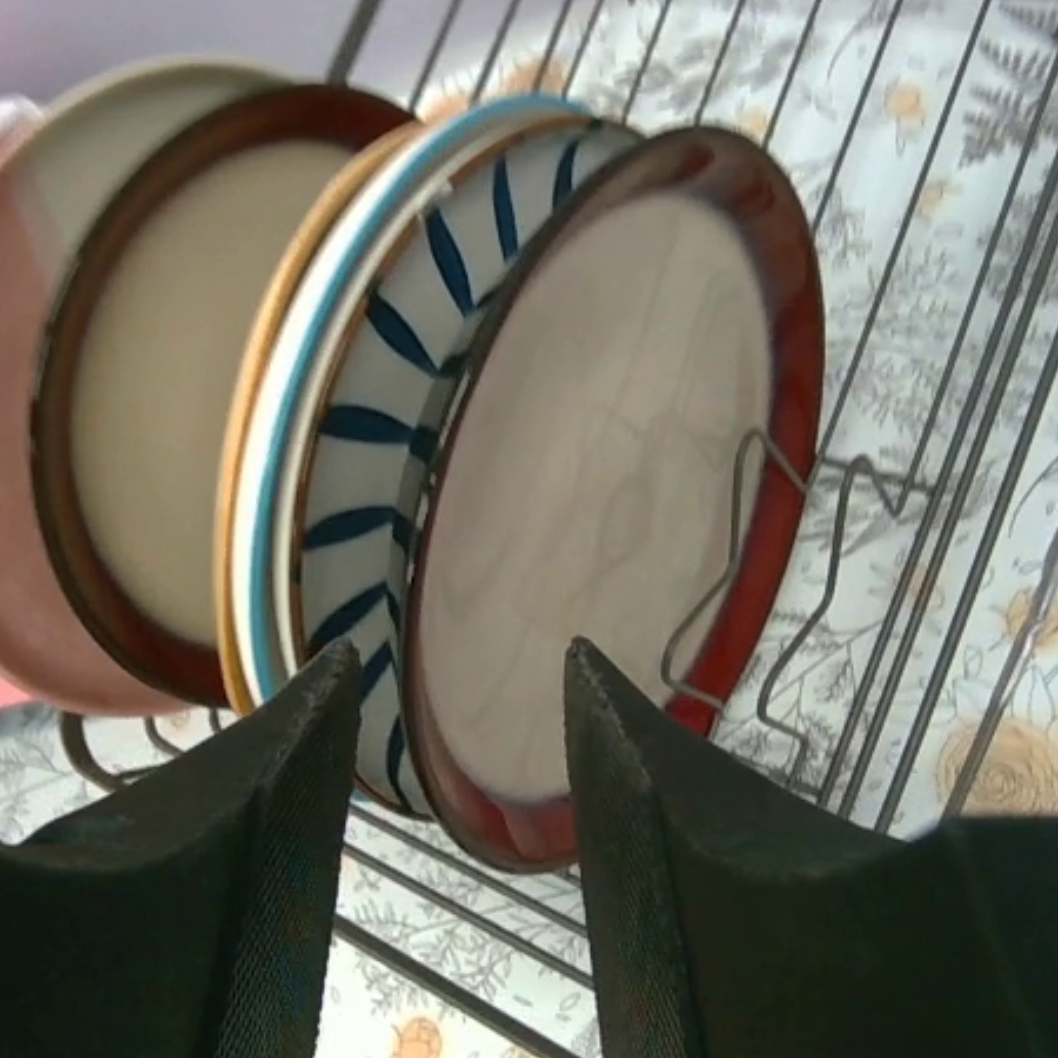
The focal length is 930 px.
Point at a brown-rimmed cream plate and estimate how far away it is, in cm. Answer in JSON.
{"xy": [146, 335], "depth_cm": 24.8}
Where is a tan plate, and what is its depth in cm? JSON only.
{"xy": [360, 170], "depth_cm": 20.0}
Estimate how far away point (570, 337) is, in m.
0.222
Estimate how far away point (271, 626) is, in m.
0.202
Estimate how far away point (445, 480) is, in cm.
19.6
